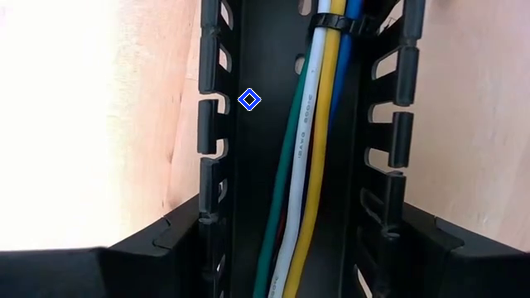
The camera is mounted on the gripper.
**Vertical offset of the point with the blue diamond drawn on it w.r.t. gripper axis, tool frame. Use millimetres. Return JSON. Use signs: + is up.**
{"up_mm": 40}

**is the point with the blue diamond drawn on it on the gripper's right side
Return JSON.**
{"answer": false}

